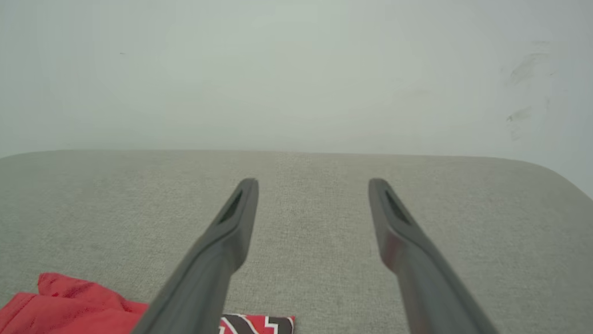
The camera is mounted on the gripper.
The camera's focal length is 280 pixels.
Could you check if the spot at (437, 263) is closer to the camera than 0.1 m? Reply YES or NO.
YES
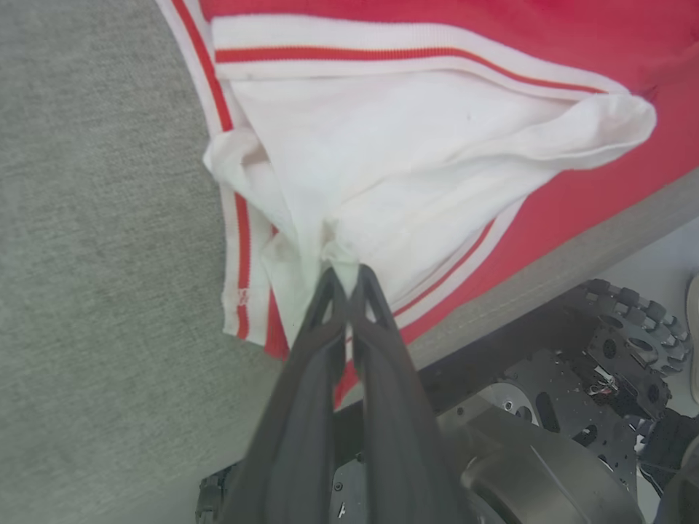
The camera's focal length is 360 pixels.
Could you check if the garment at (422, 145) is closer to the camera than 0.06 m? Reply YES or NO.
NO
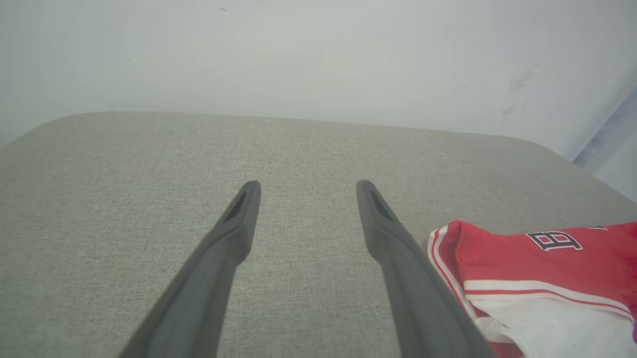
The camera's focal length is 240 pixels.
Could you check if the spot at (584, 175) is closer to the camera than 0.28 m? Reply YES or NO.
NO
